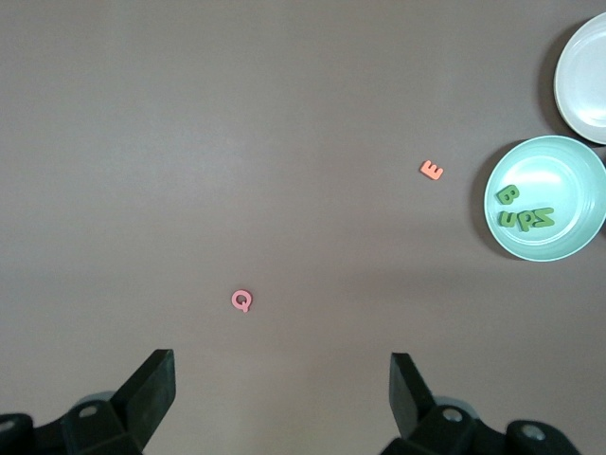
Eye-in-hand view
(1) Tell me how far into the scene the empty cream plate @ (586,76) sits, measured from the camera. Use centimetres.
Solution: Approximately 57.1 cm.
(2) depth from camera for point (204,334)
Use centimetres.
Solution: It's about 63.4 cm away.
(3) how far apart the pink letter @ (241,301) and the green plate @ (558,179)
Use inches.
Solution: Roughly 22.0 in in a straight line.
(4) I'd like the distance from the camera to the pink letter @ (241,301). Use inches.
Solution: 24.5 in, roughly.
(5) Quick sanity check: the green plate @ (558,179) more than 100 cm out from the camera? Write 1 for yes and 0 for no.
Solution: 0
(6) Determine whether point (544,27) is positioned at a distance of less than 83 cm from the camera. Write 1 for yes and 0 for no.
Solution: 1
